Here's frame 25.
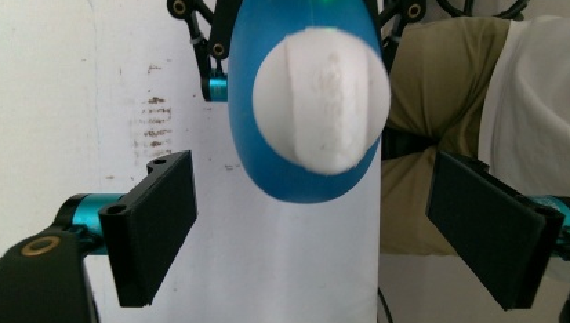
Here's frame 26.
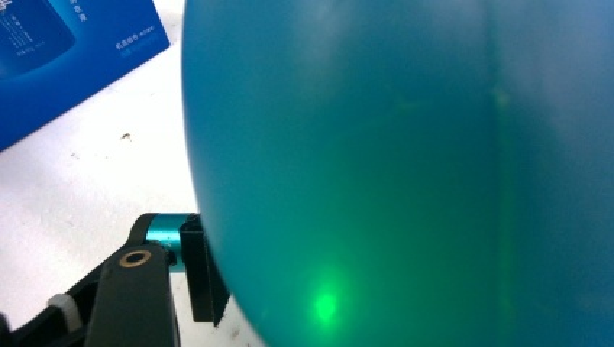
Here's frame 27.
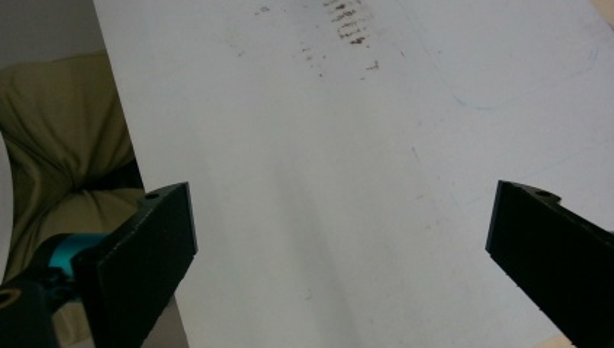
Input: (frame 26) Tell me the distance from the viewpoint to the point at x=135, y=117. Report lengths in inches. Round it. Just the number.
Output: 11
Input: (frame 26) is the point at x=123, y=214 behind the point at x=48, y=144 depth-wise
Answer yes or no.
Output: No.
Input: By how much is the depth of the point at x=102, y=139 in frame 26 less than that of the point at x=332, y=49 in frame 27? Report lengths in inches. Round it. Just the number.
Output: 2
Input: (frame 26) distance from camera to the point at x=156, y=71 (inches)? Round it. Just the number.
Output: 13
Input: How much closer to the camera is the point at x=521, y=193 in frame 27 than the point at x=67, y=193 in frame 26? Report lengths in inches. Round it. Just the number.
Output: 6
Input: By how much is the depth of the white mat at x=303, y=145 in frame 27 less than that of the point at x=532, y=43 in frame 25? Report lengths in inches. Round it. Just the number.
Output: 4
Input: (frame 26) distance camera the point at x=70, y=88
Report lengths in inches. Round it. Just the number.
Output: 11
